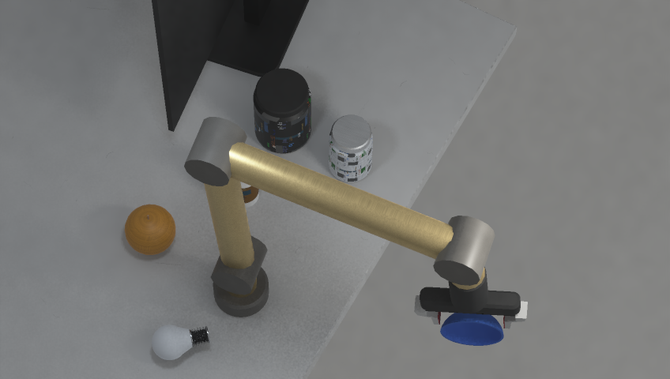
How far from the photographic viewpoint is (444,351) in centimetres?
375.6

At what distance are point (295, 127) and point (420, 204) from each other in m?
1.01

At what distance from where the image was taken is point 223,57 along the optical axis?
3.06 m

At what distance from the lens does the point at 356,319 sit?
3.79 meters

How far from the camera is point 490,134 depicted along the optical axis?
3982 mm

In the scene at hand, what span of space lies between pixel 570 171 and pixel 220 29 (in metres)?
1.19

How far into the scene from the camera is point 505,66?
4.06 m

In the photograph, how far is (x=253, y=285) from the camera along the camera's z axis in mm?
2778

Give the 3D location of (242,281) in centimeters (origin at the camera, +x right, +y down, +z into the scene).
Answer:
(-13.0, 12.9, 276.1)

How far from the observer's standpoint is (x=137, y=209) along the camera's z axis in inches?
113.28

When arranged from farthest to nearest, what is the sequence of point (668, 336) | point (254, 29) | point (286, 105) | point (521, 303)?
point (668, 336)
point (254, 29)
point (286, 105)
point (521, 303)

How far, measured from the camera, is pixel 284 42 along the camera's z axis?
307.5cm

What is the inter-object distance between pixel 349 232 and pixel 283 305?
0.15m

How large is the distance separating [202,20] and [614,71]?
1.43 metres

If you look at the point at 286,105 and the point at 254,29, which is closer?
the point at 286,105

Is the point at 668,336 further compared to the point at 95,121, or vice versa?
the point at 668,336

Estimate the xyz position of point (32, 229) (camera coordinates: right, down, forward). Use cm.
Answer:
(-44.8, 5.9, 292.8)
